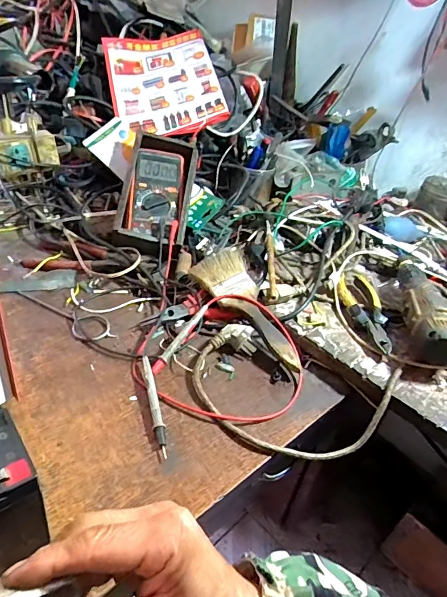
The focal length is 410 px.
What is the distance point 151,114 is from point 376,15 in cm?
50.0

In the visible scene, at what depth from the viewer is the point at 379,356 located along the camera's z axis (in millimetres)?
509

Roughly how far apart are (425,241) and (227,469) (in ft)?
2.27

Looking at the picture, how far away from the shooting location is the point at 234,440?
0.42m

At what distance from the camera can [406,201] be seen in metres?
0.96

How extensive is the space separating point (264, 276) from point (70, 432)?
33.3 centimetres

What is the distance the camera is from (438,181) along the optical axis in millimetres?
1000

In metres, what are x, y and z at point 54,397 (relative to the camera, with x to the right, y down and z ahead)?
(-0.177, 0.103, 0.429)

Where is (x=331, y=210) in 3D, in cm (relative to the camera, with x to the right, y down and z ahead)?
(19.7, -16.0, 74.6)

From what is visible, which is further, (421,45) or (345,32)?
(345,32)

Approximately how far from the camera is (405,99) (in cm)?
87.4

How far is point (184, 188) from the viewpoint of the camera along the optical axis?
68.4 cm

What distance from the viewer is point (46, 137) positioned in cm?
63.8

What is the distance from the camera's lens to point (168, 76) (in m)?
0.84

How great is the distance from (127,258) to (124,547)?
1.434 feet

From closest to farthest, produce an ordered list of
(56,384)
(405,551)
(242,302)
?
(56,384), (242,302), (405,551)

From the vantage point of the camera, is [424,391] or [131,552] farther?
[424,391]

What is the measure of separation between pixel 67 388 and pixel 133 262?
0.713ft

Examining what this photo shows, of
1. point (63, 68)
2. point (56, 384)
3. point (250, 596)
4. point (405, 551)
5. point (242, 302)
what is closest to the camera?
point (250, 596)

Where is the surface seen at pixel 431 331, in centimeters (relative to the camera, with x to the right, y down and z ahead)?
(23.8, 3.7, 46.8)

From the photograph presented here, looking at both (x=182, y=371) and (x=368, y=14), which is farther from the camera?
(x=368, y=14)

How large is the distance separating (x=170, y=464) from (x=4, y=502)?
16.3 centimetres

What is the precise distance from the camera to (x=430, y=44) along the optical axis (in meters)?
0.78
